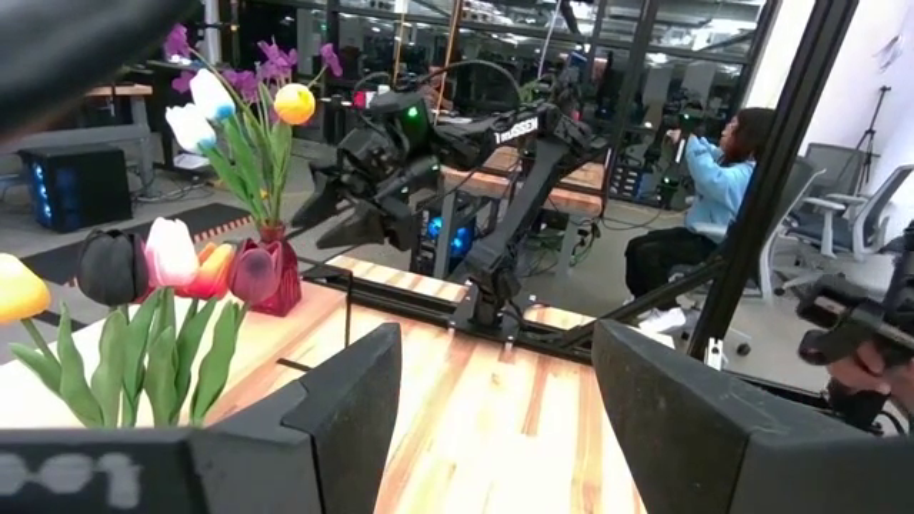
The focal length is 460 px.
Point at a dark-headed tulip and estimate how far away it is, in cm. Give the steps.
Location: (112, 273)
Edges: (112, 230), (112, 306)
Apparent size = 306 - 230 = 76 px
Actual size ~ 4.6 cm
Distance = focal length * actual size / apparent size = 460 * 4.6 / 76 = 27.8 cm
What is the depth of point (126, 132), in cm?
314.1
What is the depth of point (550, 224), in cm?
351.3
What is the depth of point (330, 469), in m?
0.063
